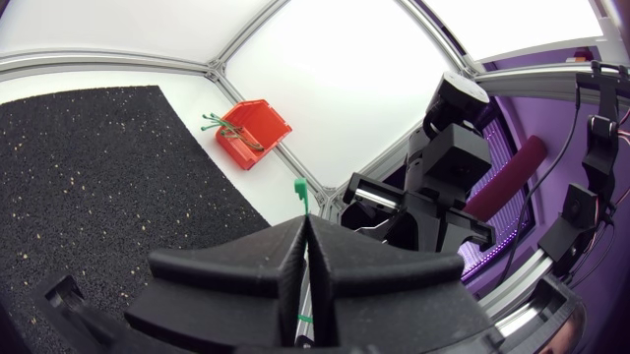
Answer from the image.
Operator: The spot at (404, 124) is how far from the camera? Roughly is fine.
Robot: 76 cm
Operator: Which is closer: the spot at (140, 224), the spot at (411, 38)?
Robot: the spot at (140, 224)
Operator: For the log: distance between the spot at (272, 13) and the spot at (230, 35)? Roughly is fine.
Robot: 18 cm
Operator: distance camera the spot at (230, 35)
Roughly is fine.
Robot: 74 cm
Operator: Compute the depth difference, the spot at (272, 13) minus the spot at (140, 266). Roughly is fine.
Robot: 51 cm
Operator: Let me check the distance from the spot at (140, 266) to the spot at (404, 124). Roughly is fine.
Robot: 84 cm
Operator: Work out how far the spot at (411, 38) is from the spot at (211, 154). Roughly is fine.
Robot: 77 cm
